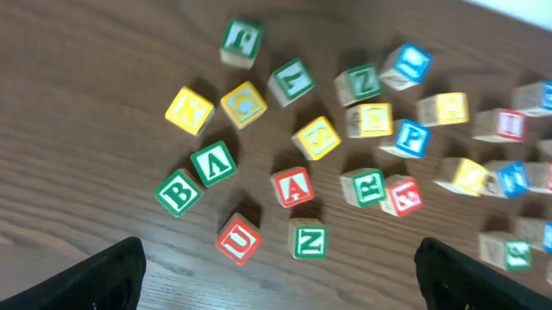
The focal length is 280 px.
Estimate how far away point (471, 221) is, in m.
0.309
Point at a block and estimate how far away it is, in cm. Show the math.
Location: (213, 162)
Edge pixels: (197, 172), (230, 155)
Apparent span = √((230 − 197)² + (172 − 155)²) = 37 px
Real span ≈ 3.1 cm
Distance = focal length × real span ÷ apparent span = 280 × 3.1 ÷ 37 = 23.5 cm
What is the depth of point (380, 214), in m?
0.293
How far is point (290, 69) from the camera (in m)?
0.247
